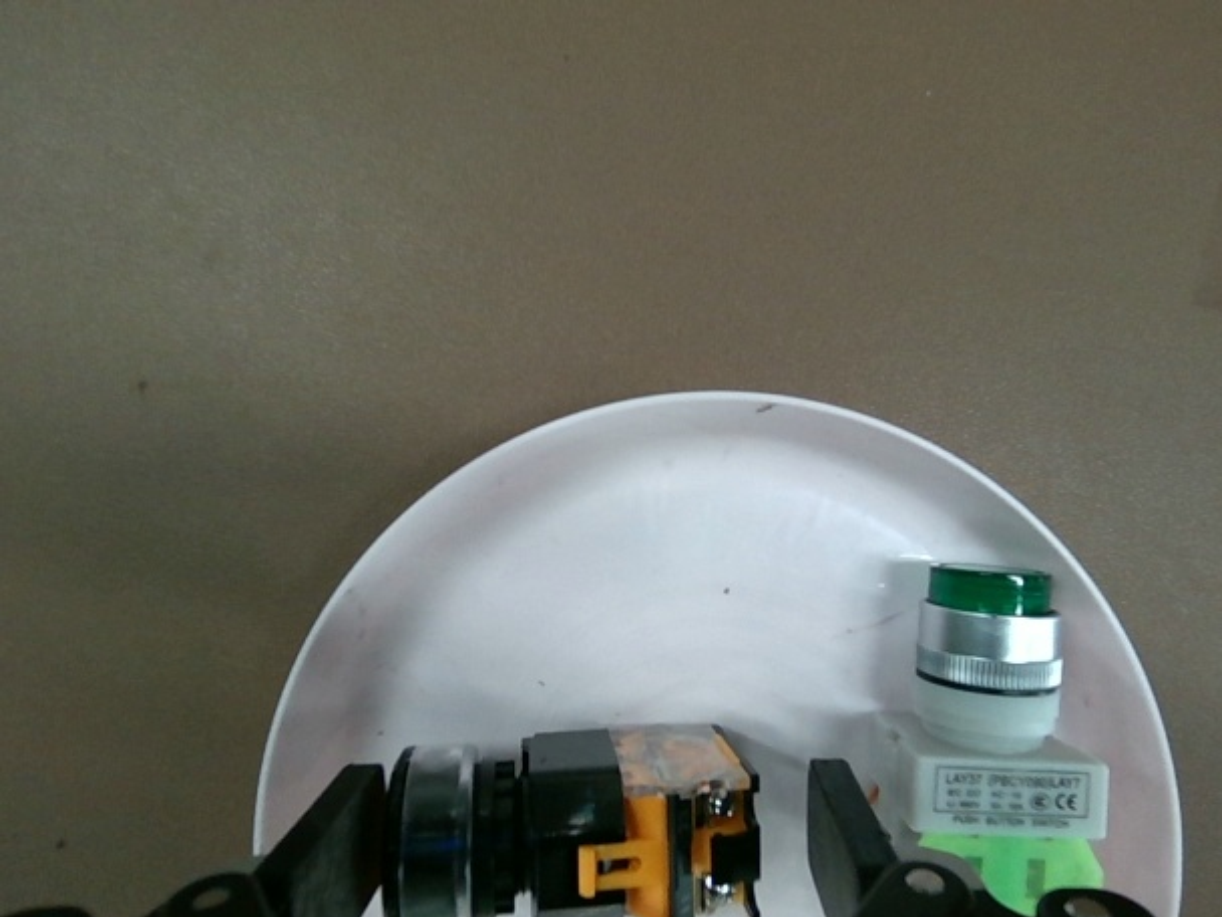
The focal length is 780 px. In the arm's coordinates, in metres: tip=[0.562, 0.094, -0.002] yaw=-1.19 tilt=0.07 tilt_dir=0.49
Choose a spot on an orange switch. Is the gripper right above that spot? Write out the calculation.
Orange switch: at (603, 835)
Going straight down, the gripper lands at: (600, 786)
Offset right in the image ≈ 0.003 m
Offset up in the image ≈ 0.001 m
Image right, in the arm's axes = (cos(yaw), sin(yaw)) = (cos(-1.19), sin(-1.19)) = (0.372, -0.928)
Image up, in the arm's axes = (-sin(yaw), cos(yaw)) = (0.928, 0.372)
Move = offset right × image right + offset up × image up = 0.003 × (0.372, -0.928) + 0.001 × (0.928, 0.372) = (0.002, -0.002) m
Goal = tip + move = (0.562, 0.094) + (0.002, -0.002) = (0.564, 0.092) m
Length of the move = √(0.002² + (-0.002)²) = 0.003 m
Lined up (within 0.02 m)? 0.003 < 0.02, so yes
